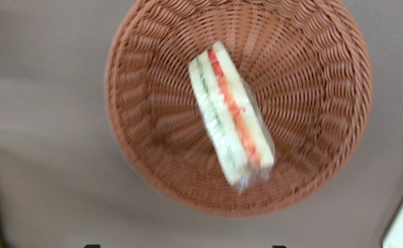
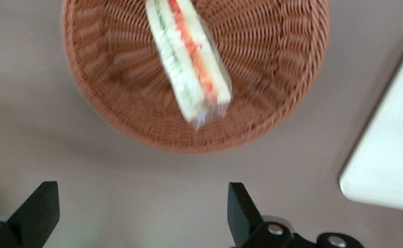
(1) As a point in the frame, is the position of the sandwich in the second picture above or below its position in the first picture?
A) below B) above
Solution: B) above
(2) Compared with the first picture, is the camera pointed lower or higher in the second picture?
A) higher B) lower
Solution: B) lower
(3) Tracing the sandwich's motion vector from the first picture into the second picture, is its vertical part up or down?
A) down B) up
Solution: B) up
